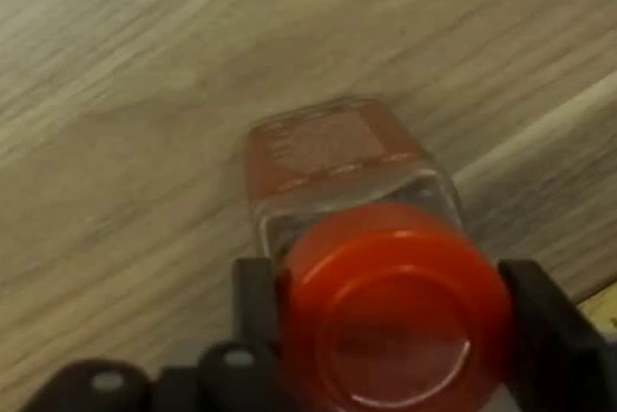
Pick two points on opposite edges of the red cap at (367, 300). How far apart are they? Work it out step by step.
True span ≈ 4.5 cm
Opposite edges: (296, 241), (486, 398)
Apparent span = √((486 − 296)² + (398 − 241)²) = 246 px
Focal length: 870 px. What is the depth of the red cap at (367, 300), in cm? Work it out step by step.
Distance from the camera = focal length × true span ÷ apparent span = 870 × 4.5 ÷ 246 = 15.9 cm
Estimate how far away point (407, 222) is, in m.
0.16
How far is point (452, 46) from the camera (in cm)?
24.6
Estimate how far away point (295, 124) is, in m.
0.23
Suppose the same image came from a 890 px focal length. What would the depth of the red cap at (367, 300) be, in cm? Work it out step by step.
Distance from the camera = focal length × true span ÷ apparent span = 890 × 4.5 ÷ 246 = 16.3 cm
